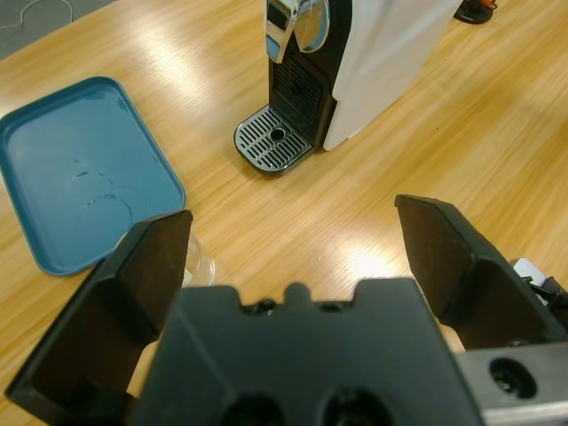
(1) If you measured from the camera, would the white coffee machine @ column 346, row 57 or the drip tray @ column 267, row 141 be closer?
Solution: the white coffee machine
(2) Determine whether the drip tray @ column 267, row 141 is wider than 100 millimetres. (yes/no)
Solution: no
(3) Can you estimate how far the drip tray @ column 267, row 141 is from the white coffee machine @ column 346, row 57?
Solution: roughly 0.141 metres
